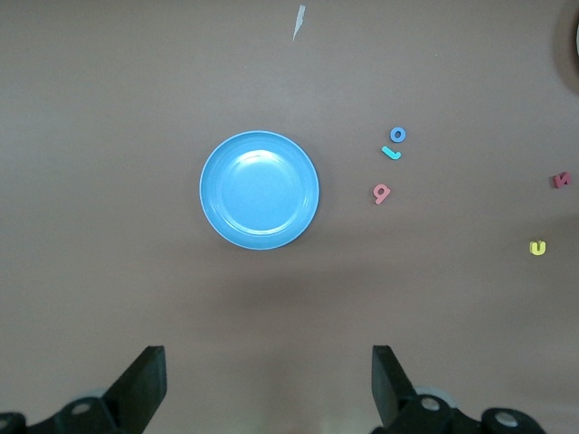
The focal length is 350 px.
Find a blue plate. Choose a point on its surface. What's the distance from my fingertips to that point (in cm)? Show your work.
Where the fingertips would meet: at (270, 353), depth ≈ 16.4 cm
Blue plate: at (258, 185), depth ≈ 59.8 cm
Forward = object depth - fingertip depth = 59.8 - 16.4 = 43.4 cm
Right of the fingertips ≈ -4.8 cm
Down from the fingertips ≈ -12.2 cm
Total distance = sqrt(forward^2 + right^2 + down^2) = sqrt(43.4^2 + (-4.8)^2 + (-12.2)^2) = 45.3 cm
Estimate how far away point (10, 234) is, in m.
0.62
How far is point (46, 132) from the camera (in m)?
0.59
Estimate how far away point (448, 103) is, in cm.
57.7
